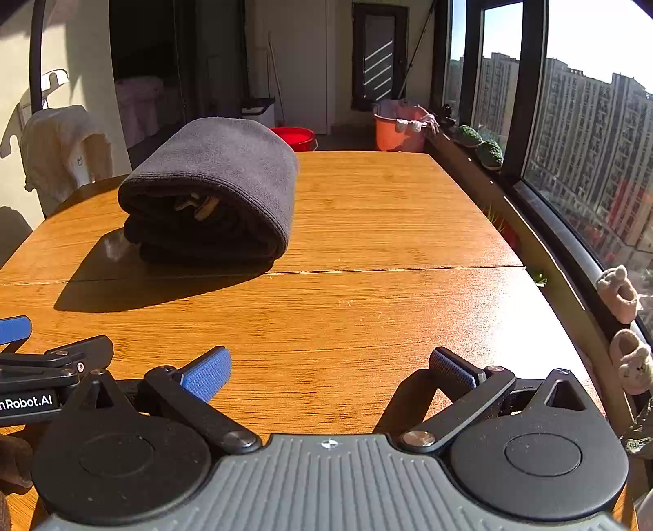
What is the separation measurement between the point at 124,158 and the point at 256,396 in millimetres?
1050

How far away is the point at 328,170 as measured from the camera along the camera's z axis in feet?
1.173

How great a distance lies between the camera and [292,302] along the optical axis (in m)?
0.193

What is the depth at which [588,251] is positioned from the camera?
712 mm

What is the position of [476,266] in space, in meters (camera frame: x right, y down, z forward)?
(0.114, -0.009, 0.221)

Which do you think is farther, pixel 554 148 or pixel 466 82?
pixel 466 82

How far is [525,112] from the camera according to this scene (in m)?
0.930

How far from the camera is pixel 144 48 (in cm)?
119.6

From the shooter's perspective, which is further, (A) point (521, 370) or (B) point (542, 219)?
(B) point (542, 219)

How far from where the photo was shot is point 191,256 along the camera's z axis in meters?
0.208

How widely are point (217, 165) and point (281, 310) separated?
0.107 metres

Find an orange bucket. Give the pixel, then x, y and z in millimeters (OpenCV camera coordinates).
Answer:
[396,134], at (420, -917, 1775)

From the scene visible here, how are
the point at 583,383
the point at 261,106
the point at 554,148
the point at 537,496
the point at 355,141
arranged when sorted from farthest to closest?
the point at 355,141 > the point at 261,106 > the point at 554,148 > the point at 583,383 > the point at 537,496

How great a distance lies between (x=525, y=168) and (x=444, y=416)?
1.389m

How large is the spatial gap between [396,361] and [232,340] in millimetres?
93

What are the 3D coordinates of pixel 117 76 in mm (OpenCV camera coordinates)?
(-1261, -1193, 1172)

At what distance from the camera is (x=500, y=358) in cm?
15.7

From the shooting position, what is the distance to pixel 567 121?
29.74 inches
